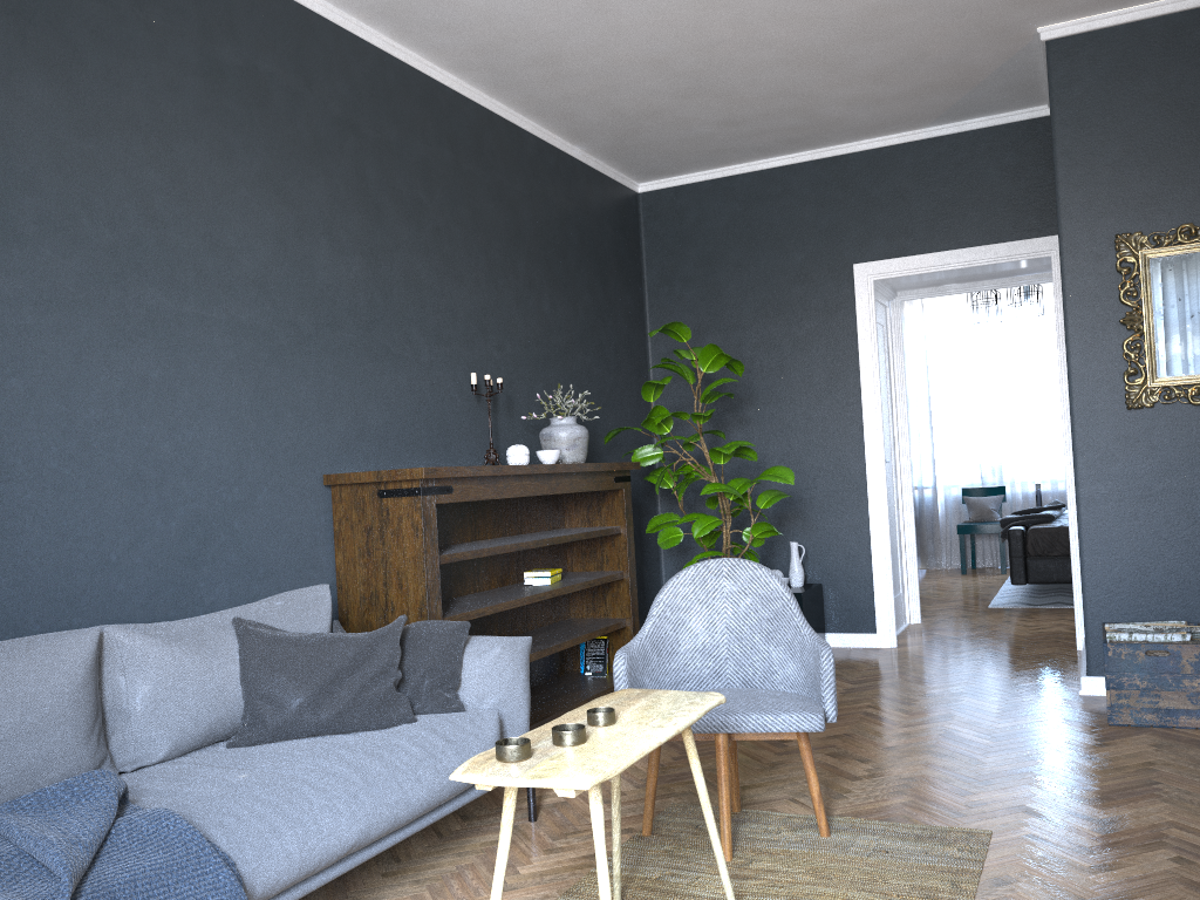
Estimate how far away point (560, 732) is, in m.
2.162
